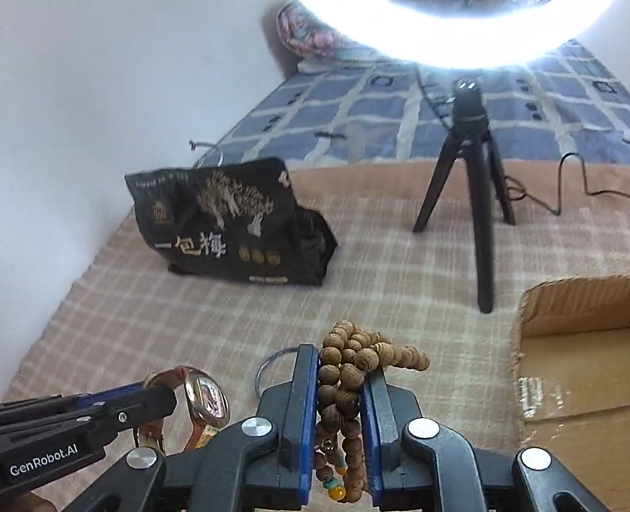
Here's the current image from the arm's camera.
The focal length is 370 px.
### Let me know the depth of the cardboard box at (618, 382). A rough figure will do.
Its depth is about 21 cm.

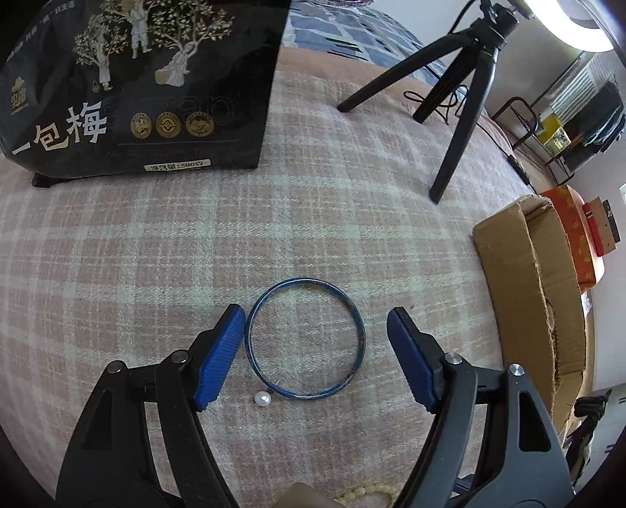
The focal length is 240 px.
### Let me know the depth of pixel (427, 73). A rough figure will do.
Its depth is about 41 cm.

